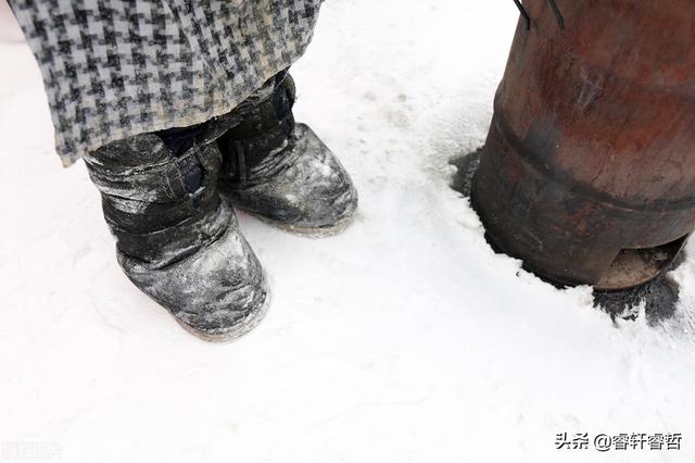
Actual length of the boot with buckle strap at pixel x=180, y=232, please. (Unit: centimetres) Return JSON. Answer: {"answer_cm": 33.0}
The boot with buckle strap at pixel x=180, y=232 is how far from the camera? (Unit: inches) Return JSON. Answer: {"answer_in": 41.5}
